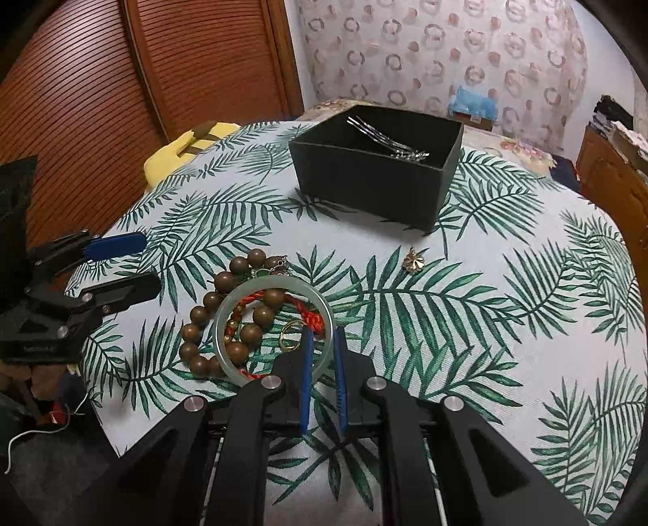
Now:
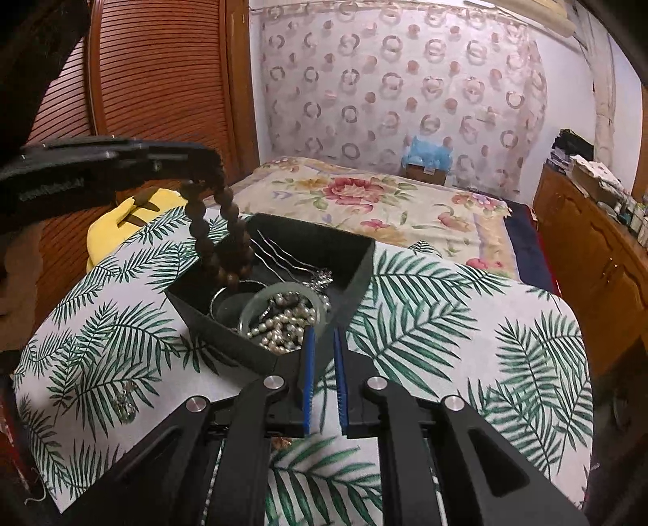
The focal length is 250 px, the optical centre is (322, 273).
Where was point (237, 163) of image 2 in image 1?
[287, 105]
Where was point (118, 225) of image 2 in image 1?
[178, 156]
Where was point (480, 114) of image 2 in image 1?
[523, 69]
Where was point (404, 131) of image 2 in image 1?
[449, 80]
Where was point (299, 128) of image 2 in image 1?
[343, 75]
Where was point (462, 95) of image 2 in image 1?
[504, 49]
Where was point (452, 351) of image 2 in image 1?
[531, 217]
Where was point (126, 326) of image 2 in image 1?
[220, 203]
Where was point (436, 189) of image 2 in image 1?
[485, 134]
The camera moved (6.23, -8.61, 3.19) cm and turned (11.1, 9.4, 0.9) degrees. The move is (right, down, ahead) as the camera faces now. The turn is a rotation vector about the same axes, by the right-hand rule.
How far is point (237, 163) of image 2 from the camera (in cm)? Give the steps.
Match in image 1: (287, 105)
Lens distortion: too large to triangulate
Depth by eye ~ 124.5 cm
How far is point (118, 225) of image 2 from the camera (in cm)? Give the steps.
Match in image 1: (178, 156)
Lens distortion: too large to triangulate
Depth by eye ~ 51.5 cm
